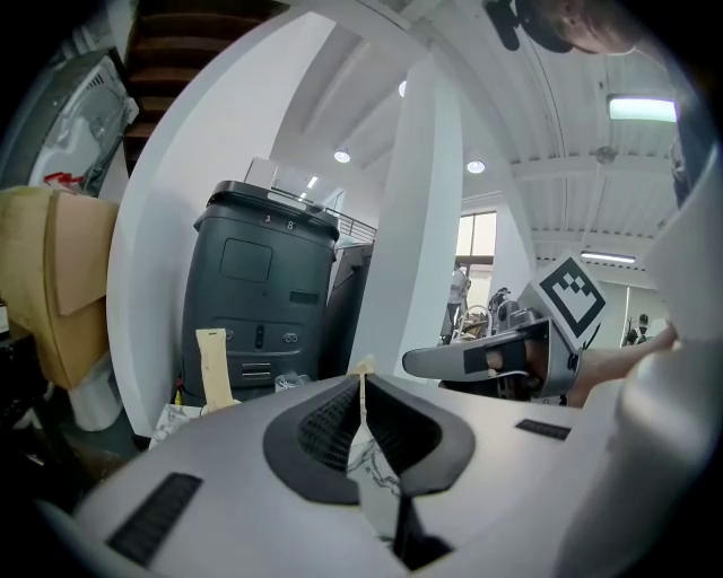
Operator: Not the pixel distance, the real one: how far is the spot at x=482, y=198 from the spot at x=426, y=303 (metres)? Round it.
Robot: Roughly 6.34 metres.
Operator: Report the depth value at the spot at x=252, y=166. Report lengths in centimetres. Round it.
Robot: Somewhere near 130 centimetres.
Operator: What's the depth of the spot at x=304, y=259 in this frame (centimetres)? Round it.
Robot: The spot at x=304, y=259 sits about 60 centimetres away.
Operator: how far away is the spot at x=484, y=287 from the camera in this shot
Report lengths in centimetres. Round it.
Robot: 477 centimetres, roughly.
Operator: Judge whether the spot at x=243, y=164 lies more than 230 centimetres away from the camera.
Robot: No
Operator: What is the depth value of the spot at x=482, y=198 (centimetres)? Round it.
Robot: 449 centimetres or so.
